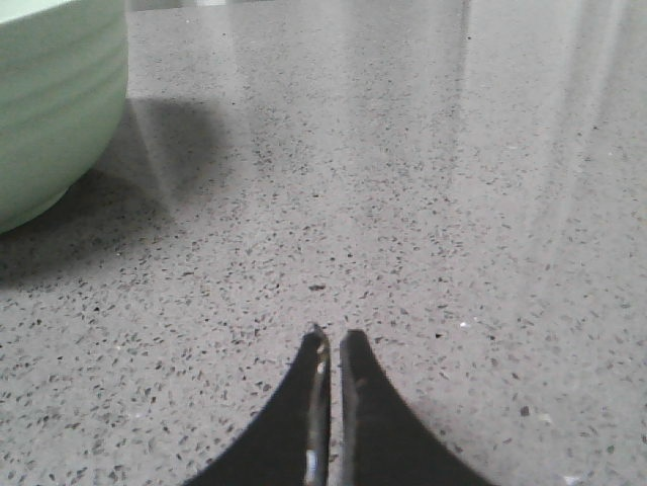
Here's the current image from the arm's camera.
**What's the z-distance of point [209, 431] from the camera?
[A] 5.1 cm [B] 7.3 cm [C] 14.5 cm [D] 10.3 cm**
[C]

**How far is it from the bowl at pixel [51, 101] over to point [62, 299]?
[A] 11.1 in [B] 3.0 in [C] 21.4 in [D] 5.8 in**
[B]

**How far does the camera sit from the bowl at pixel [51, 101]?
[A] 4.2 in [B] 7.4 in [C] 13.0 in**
[B]

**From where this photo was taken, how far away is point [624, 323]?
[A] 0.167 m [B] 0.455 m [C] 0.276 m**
[A]

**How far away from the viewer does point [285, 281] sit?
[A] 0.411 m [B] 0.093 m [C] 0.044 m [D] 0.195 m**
[D]

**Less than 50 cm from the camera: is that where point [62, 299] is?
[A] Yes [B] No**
[A]

